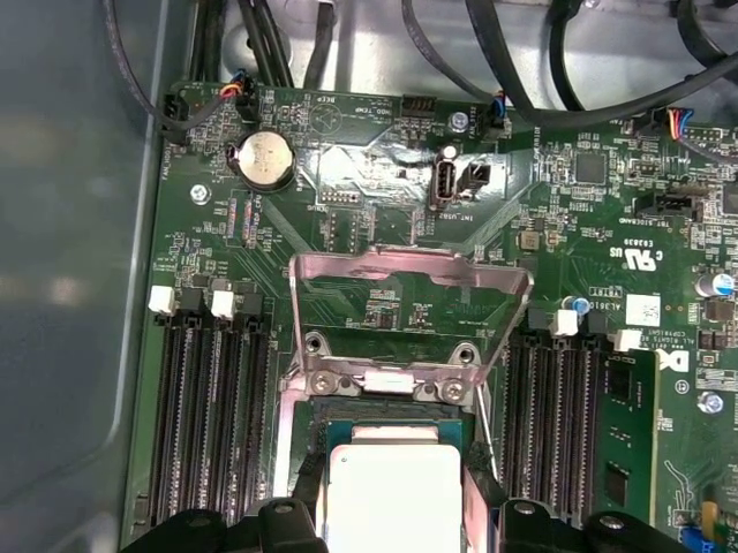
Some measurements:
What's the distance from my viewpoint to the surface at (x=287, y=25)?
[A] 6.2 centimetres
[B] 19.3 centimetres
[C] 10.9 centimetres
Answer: B
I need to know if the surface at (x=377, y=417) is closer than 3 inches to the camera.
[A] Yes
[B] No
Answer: B
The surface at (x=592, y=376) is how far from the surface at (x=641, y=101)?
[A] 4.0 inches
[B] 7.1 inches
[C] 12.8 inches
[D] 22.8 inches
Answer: A
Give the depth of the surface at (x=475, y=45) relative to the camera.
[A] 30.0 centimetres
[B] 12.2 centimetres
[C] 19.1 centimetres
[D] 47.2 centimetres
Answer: C
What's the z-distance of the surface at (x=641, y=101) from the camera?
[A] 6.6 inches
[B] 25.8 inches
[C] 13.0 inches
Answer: A
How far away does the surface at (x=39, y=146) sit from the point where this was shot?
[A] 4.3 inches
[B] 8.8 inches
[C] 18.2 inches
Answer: A
